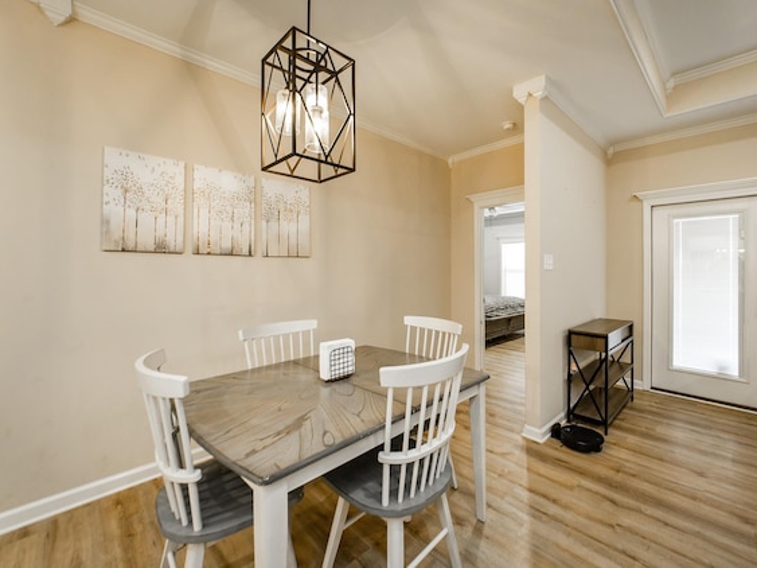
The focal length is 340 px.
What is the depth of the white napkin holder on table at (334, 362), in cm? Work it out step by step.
Edge pixels: (337, 339), (337, 380)
True span ≈ 19.6 cm
Span in pixels = 380 − 339 = 41 px
Depth = focal length × true span ÷ span in pixels = 340 × 19.6 ÷ 41 = 162.5 cm
